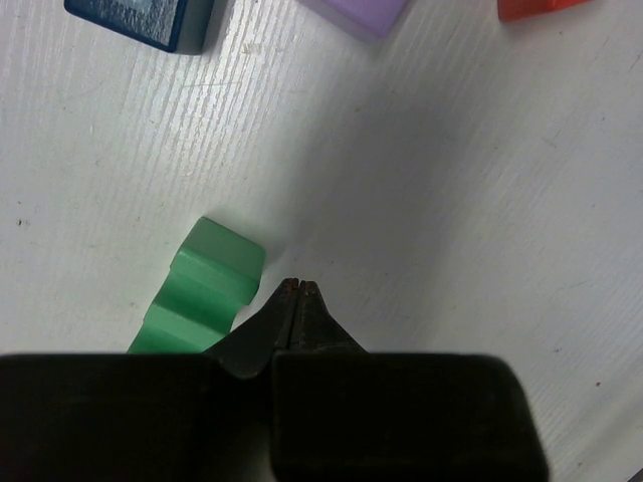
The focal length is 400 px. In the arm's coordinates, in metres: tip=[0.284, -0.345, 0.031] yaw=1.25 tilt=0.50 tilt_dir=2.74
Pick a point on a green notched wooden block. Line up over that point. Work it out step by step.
Green notched wooden block: pixel (217, 265)
Going straight down, the gripper lands at: (299, 268)
Error right in the picture ≈ -0.027 m
Error up in the picture ≈ 0.015 m
Picture right, in the arm's axes = (cos(yaw), sin(yaw)) = (cos(1.25), sin(1.25)) = (0.315, 0.949)
Picture up, in the arm's axes = (-sin(yaw), cos(yaw)) = (-0.949, 0.315)
Move = error right * picture right + error up * picture up = -0.027 * (0.315, 0.949) + 0.015 * (-0.949, 0.315) = (-0.023, -0.021) m
Target = tip + move = (0.284, -0.345) + (-0.023, -0.021) = (0.261, -0.366) m
Distance to move = sqrt((-0.023)^2 + (-0.021)^2) = 0.031 m
Lined up before the move (within 0.02 m)? 0.031 >= 0.02, so no
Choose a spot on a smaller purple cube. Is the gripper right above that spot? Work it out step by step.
Smaller purple cube: pixel (376, 15)
Going straight down, the gripper lands at: (299, 268)
Error right in the picture ≈ 0.022 m
Error up in the picture ≈ 0.089 m
Picture right, in the arm's axes = (cos(yaw), sin(yaw)) = (cos(1.25), sin(1.25)) = (0.315, 0.949)
Picture up, in the arm's axes = (-sin(yaw), cos(yaw)) = (-0.949, 0.315)
Move = error right * picture right + error up * picture up = 0.022 * (0.315, 0.949) + 0.089 * (-0.949, 0.315) = (-0.078, 0.049) m
Target = tip + move = (0.284, -0.345) + (-0.078, 0.049) = (0.206, -0.296) m
Distance to move = sqrt((-0.078)^2 + 0.049^2) = 0.092 m
Lined up (within 0.02 m)? 0.092 >= 0.02, so no
